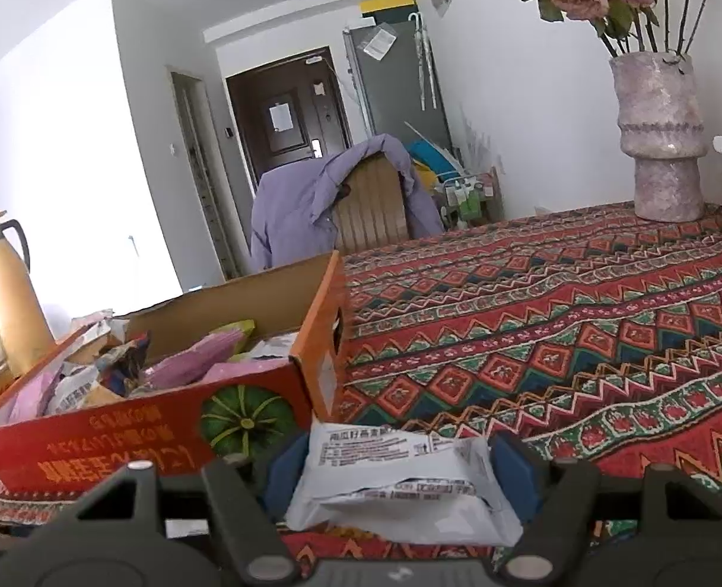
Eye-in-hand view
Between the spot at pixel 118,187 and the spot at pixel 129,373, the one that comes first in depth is the spot at pixel 129,373.
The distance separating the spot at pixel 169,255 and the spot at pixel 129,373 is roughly 2.6 m.
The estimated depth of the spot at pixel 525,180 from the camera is 1.5 m.
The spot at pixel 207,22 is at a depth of 3.7 m.
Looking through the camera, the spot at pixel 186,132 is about 3.5 m away.
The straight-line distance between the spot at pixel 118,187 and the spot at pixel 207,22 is 2.4 m.
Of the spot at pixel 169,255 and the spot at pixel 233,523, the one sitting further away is the spot at pixel 169,255.
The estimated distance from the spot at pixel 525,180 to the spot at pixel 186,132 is 3.0 m.
